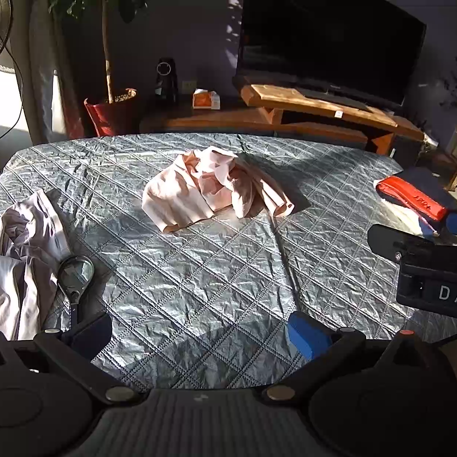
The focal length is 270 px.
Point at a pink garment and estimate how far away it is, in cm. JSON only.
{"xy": [201, 183], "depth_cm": 41.6}
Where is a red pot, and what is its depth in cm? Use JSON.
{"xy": [117, 118], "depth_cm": 82.0}
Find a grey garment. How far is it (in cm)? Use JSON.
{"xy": [27, 246], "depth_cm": 32.2}
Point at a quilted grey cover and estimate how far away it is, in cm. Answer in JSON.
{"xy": [199, 303], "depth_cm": 30.7}
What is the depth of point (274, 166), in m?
0.506
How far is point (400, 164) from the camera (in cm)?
101.2
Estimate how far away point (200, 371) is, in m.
0.255
